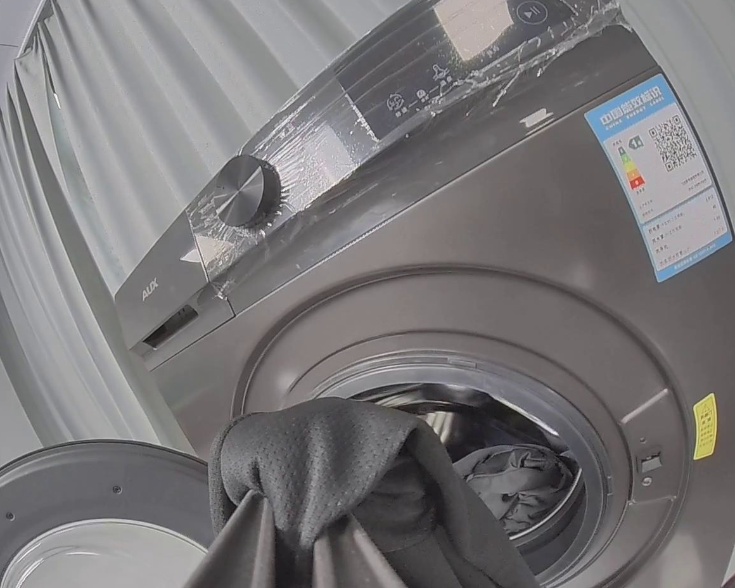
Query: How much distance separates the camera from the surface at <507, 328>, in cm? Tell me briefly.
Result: The surface at <507, 328> has a depth from the camera of 22.6 centimetres.
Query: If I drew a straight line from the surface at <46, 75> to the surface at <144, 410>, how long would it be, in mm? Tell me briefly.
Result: The distance from the surface at <46, 75> to the surface at <144, 410> is 1774 millimetres.
